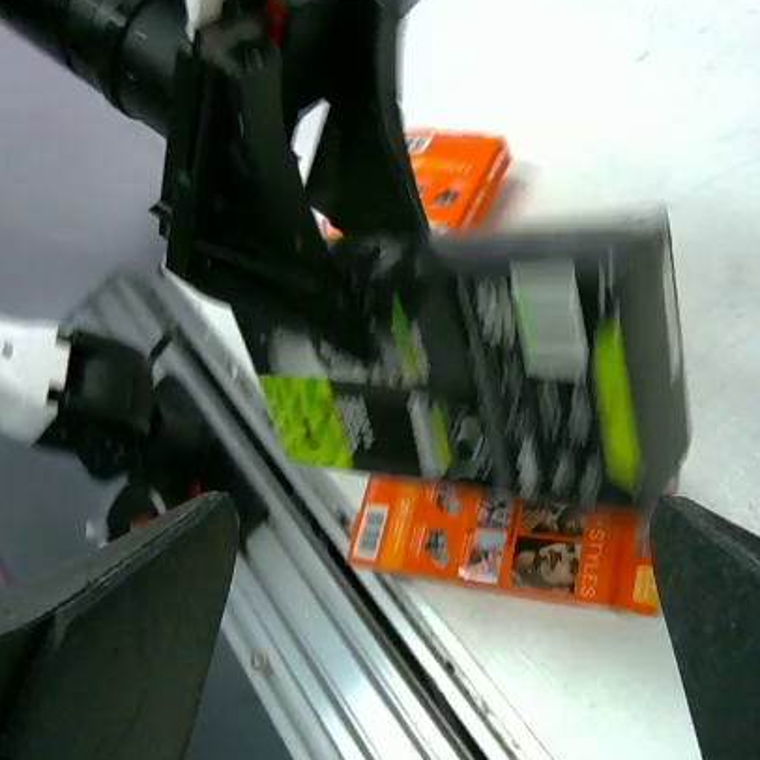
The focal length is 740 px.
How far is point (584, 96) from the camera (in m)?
0.597
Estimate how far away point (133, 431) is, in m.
0.526
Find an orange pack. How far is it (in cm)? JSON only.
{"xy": [444, 530], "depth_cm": 45.4}
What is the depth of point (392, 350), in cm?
28.3
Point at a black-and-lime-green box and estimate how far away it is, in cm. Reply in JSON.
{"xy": [528, 375], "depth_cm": 25.8}
